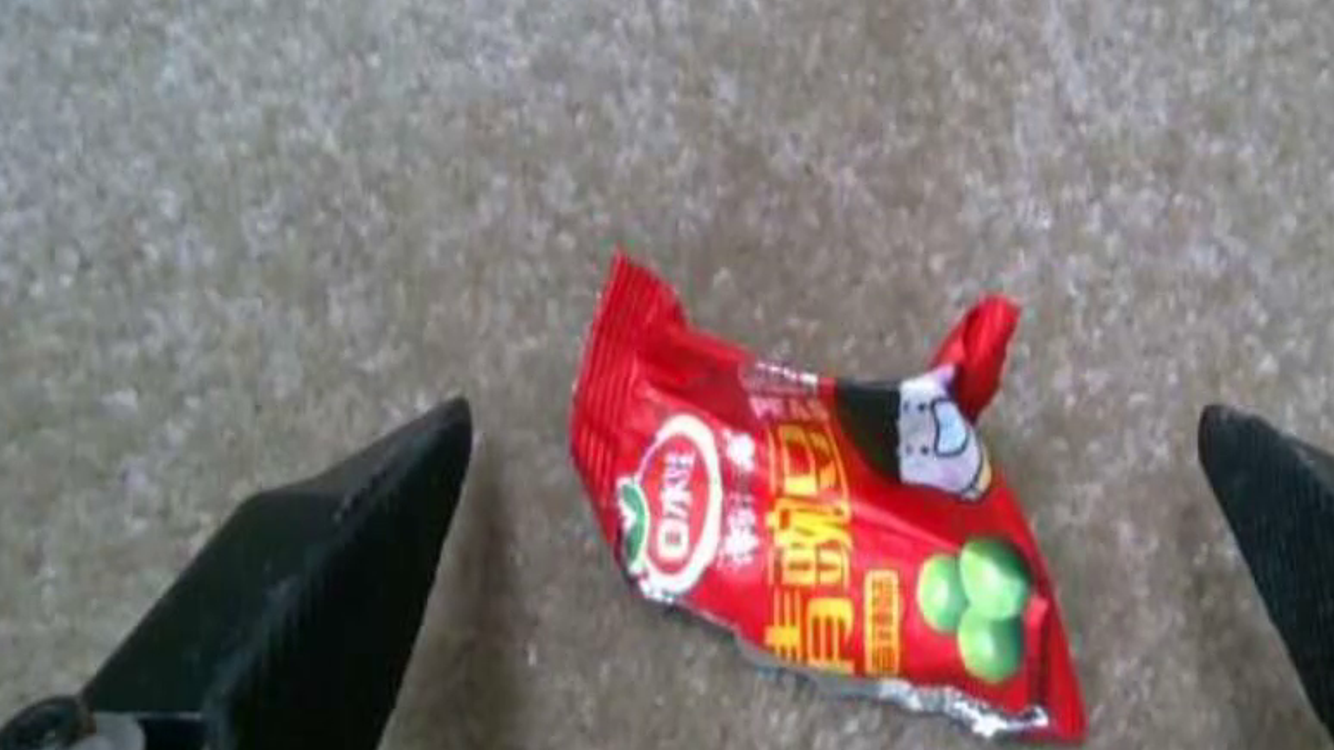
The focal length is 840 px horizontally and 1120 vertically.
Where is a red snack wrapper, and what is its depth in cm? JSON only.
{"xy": [821, 530], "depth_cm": 11.3}
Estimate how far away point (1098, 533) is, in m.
0.133
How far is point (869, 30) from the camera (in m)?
0.168
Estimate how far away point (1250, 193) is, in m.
0.162
